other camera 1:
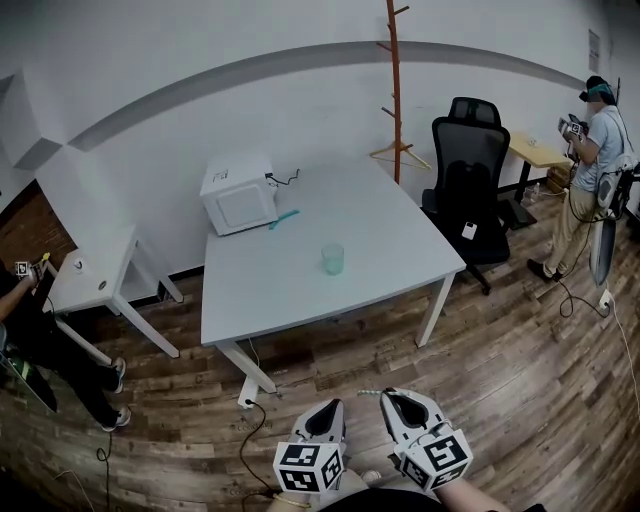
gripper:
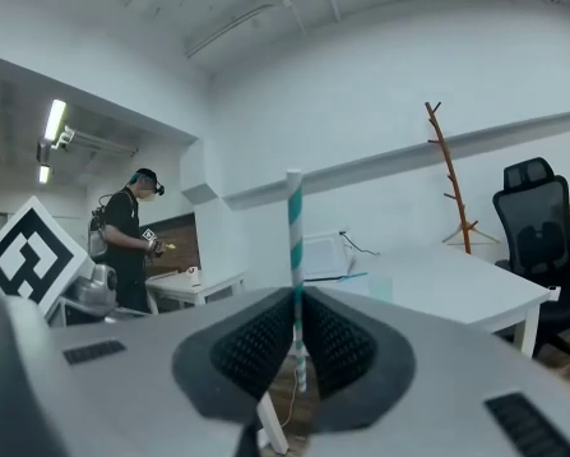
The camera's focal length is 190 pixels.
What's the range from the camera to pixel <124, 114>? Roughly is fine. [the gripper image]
1.2m
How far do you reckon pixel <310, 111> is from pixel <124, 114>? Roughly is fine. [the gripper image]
1.6m
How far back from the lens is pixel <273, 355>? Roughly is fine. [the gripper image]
0.1m
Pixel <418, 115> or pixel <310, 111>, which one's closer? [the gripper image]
Pixel <418, 115>
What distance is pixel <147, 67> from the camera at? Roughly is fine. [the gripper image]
1.2m
